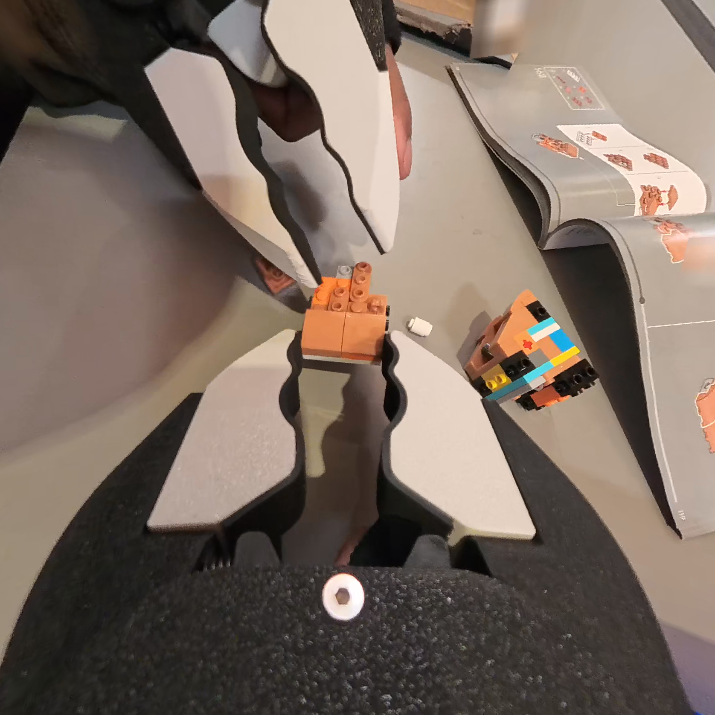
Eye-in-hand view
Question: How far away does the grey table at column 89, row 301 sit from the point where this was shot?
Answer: 16.1 cm

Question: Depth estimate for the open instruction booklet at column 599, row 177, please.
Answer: 22.3 cm

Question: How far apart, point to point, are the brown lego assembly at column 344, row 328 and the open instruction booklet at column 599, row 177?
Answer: 20.8 cm

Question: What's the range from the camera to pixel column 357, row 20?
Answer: 10.4 cm

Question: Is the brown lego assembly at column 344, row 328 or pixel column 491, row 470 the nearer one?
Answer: pixel column 491, row 470

